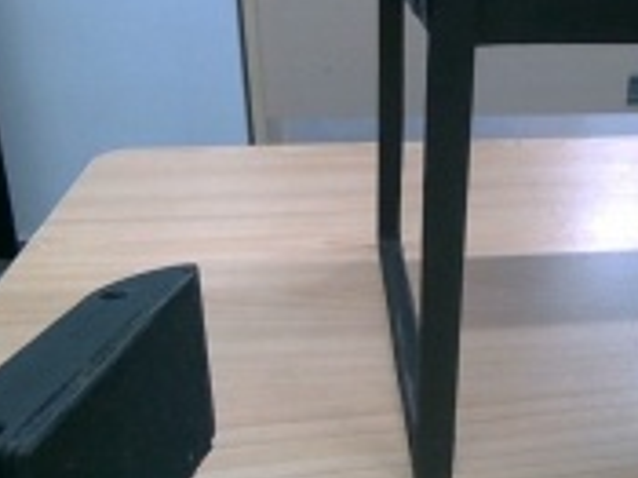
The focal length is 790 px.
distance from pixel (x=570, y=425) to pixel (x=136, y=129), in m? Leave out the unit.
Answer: 1.45
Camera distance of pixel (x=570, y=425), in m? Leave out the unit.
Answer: 0.30
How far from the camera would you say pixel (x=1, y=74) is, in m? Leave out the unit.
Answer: 1.60
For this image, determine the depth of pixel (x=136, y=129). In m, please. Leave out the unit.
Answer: 1.65
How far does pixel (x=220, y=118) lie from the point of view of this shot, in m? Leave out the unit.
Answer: 1.64
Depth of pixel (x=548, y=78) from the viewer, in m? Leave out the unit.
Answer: 1.66
